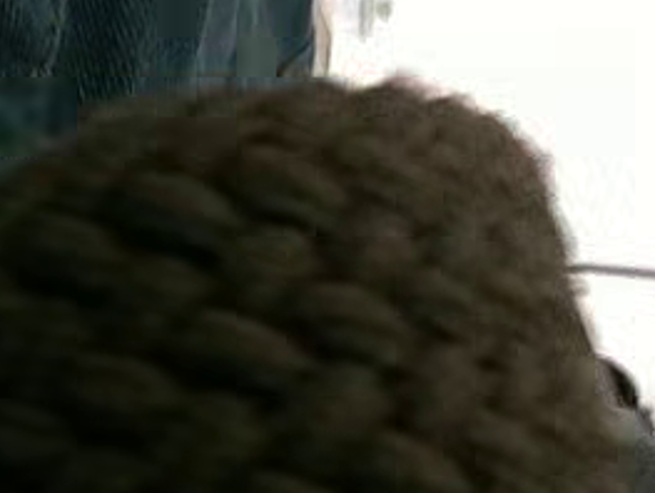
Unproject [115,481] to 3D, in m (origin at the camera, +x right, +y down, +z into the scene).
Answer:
(-0.012, 0.013, 0.053)

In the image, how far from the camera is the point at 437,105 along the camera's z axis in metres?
0.066

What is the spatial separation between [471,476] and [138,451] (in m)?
0.019

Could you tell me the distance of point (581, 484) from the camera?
58 millimetres

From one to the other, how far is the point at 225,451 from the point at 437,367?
0.043 ft

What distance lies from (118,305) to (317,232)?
1.2 centimetres

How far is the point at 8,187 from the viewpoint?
61mm

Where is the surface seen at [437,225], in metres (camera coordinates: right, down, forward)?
(0.007, -0.001, 0.060)

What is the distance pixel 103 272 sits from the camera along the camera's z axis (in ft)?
0.185

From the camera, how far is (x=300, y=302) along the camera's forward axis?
0.056m

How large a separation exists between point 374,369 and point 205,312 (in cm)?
1.0

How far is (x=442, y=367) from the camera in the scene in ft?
0.184

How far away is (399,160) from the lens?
61 mm

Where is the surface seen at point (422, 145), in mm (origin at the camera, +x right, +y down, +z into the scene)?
(6, -6, 63)

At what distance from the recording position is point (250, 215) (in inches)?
2.25

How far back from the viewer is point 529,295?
0.061 meters

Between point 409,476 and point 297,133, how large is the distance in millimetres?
22
